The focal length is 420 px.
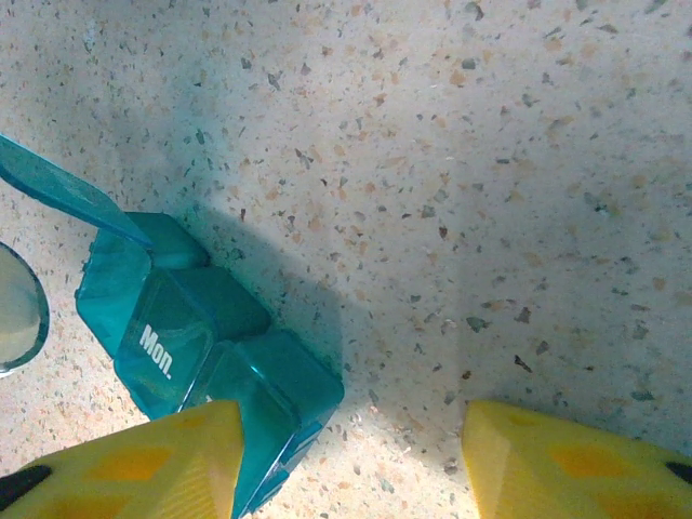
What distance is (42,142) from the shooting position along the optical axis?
0.585 feet

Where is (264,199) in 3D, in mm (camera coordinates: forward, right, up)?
(119, -23, 18)

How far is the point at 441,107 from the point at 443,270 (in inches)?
1.40

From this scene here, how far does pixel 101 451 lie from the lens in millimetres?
68

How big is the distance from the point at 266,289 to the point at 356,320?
0.03m

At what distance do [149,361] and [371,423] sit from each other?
0.197 ft

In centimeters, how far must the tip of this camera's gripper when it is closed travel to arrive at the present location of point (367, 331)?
2.2

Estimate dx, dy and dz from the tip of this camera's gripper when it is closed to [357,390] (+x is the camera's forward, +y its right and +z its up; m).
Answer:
(0.015, 0.001, 0.002)

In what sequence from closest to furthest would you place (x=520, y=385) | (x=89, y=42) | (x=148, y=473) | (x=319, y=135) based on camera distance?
(x=148, y=473), (x=520, y=385), (x=319, y=135), (x=89, y=42)

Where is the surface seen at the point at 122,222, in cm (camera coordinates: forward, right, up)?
(11.2, -6.0, 1.1)

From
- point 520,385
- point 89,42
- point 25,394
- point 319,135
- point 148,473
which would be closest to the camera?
point 148,473

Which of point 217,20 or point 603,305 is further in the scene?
point 217,20

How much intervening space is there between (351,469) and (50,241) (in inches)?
6.33

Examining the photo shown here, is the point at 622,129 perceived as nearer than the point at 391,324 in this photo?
Yes

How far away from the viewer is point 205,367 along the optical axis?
0.10m

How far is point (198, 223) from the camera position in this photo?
0.437 ft

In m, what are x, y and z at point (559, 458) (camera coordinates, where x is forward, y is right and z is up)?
(0.069, 0.035, -0.032)

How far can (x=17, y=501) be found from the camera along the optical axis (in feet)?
0.18

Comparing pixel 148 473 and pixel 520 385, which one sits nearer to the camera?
pixel 148 473

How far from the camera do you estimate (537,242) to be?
0.08 m

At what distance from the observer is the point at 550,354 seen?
84 mm

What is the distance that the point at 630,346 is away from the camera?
0.08m

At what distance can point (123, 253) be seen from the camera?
4.69 inches

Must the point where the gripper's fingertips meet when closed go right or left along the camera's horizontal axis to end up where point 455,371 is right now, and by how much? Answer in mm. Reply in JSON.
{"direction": "right", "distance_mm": 23}

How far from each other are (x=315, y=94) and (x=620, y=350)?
89mm

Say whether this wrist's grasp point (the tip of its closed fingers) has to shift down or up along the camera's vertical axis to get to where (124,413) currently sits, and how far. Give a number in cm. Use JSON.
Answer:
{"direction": "down", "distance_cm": 2.3}

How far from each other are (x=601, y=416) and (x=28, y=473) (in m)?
0.10
